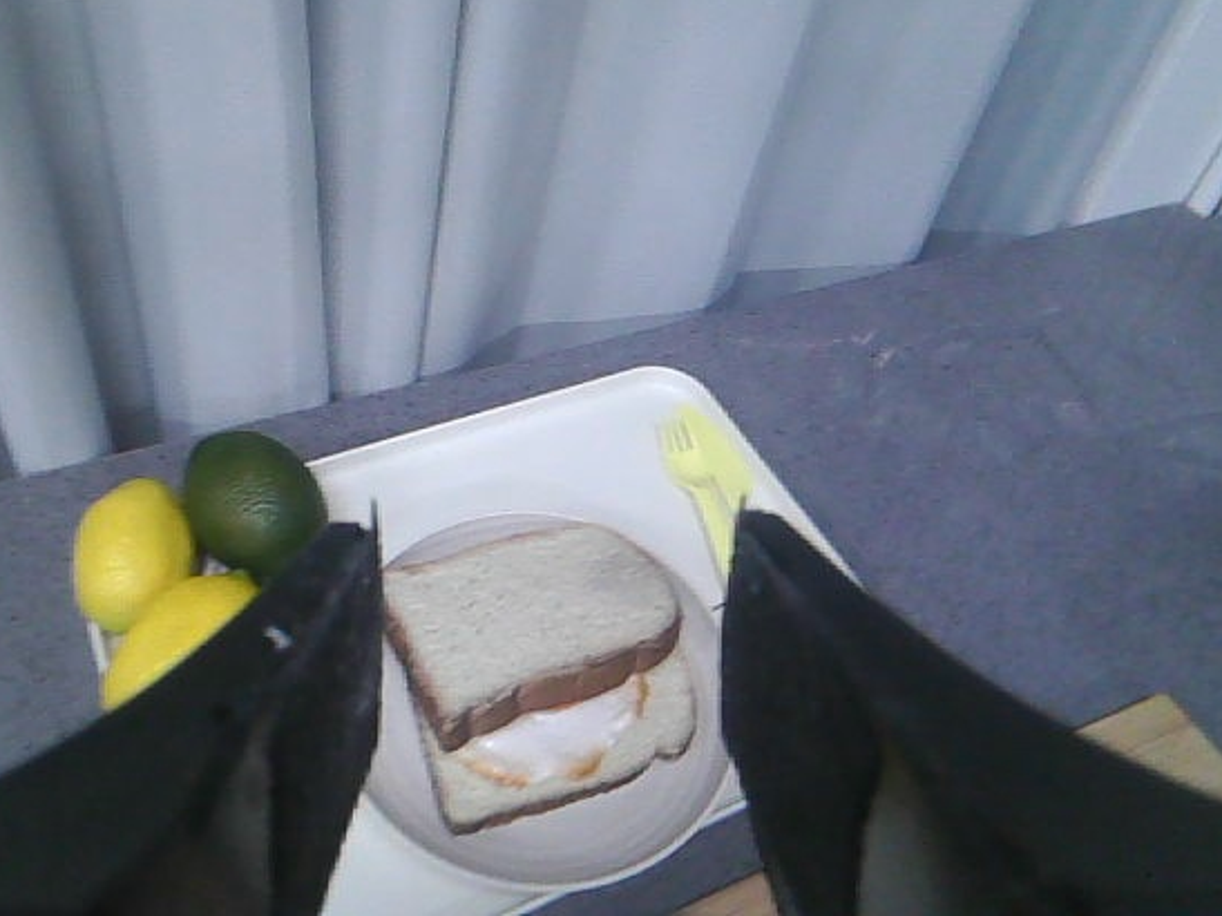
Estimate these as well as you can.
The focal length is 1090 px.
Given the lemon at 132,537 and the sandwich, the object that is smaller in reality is the lemon.
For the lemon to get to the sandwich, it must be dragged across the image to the right.
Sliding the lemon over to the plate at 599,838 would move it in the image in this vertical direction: down.
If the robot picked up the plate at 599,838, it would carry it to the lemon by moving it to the left in the frame.
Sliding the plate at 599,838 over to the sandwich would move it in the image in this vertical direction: up.
